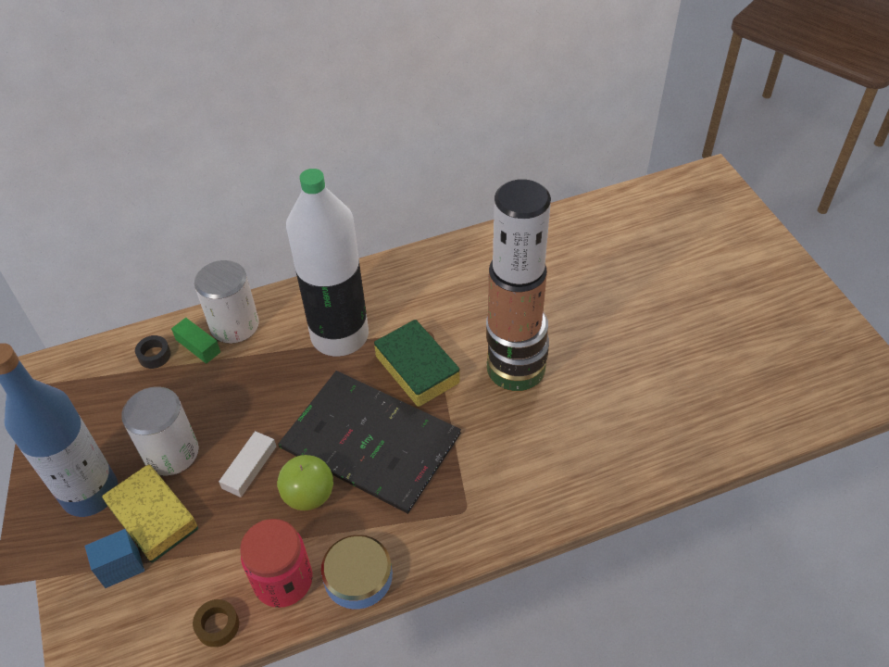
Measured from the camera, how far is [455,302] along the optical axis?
141.7cm

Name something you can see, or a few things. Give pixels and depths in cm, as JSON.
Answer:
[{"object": "block", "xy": [247, 464], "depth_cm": 122.1}, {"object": "sponge", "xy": [417, 362], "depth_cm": 130.3}]

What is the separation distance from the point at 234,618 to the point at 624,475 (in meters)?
0.527

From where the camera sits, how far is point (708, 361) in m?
1.336

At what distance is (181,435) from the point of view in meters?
1.194

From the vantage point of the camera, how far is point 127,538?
1121 millimetres

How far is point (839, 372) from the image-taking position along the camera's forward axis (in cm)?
131.8

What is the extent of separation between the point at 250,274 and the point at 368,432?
588mm

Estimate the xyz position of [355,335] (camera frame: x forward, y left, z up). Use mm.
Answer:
(1336, 130, -3)

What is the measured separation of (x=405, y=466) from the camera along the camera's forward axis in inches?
48.29

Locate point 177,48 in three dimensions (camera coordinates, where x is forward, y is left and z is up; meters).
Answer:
(1.339, 0.389, 0.415)

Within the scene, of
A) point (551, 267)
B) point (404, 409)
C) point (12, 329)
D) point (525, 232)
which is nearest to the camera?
point (525, 232)

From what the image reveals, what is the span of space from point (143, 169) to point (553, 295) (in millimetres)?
683

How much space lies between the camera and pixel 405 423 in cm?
126.9

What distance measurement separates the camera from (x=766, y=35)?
241.6cm

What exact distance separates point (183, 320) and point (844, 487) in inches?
60.45

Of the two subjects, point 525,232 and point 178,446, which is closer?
point 525,232

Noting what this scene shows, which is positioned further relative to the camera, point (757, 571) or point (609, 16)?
point (757, 571)
